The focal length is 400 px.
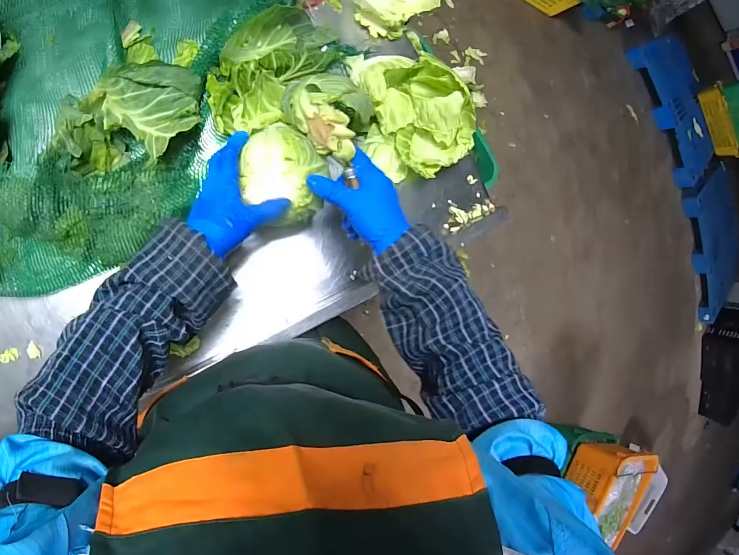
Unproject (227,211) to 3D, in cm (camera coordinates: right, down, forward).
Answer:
(-14.1, -6.8, 38.6)

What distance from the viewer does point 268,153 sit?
0.424m

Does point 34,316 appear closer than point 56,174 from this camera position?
No

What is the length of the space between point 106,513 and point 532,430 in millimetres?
325

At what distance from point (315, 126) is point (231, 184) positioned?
0.381 feet

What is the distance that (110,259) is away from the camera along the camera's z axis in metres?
0.434

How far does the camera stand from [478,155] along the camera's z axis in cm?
124.2

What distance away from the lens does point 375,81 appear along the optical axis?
517 millimetres

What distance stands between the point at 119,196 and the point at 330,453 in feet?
1.358

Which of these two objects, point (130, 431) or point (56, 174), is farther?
point (56, 174)

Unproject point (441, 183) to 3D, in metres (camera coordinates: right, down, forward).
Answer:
(0.120, -0.149, 0.630)

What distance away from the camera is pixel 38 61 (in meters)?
0.383

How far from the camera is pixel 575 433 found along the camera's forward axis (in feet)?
5.127

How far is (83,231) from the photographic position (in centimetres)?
41.3

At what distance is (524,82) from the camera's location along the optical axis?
5.499 feet

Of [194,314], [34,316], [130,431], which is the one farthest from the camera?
[34,316]

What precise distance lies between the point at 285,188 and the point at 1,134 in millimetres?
473

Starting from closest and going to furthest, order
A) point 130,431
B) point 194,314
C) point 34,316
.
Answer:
point 130,431
point 194,314
point 34,316

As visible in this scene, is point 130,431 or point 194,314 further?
point 194,314

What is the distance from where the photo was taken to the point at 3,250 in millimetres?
358

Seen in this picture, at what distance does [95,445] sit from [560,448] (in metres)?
0.392

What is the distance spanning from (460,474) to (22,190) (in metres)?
0.545

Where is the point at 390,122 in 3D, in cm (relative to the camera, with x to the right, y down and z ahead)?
(3.9, -23.4, 58.2)
